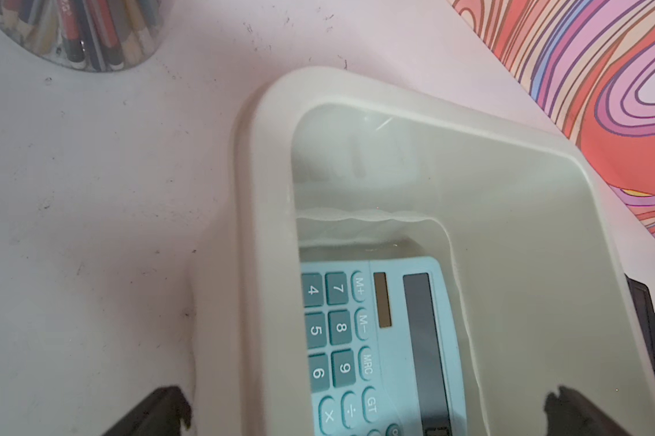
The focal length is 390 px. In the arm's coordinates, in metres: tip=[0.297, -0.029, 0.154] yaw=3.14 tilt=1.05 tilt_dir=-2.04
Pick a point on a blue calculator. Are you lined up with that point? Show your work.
Blue calculator: at (381, 334)
Going straight down, the gripper lands at: (193, 393)
Gap right in the image ≈ 0.090 m
Gap up in the image ≈ 0.028 m
Image right, in the arm's axes = (cos(yaw), sin(yaw)) = (cos(3.14), sin(3.14)) = (-1.000, 0.002)
Image up, in the arm's axes = (-sin(yaw), cos(yaw)) = (-0.002, -1.000)
Move = gap right × image right + gap up × image up = 0.090 × (-1.000, 0.002) + 0.028 × (-0.002, -1.000) = (-0.090, -0.028) m
Goal = tip + move = (0.297, -0.029) + (-0.090, -0.028) = (0.207, -0.057) m
Length of the move = √((-0.090)² + (-0.028)²) = 0.094 m
Lined up (within 0.02 m)? 0.094 ≥ 0.02, so no
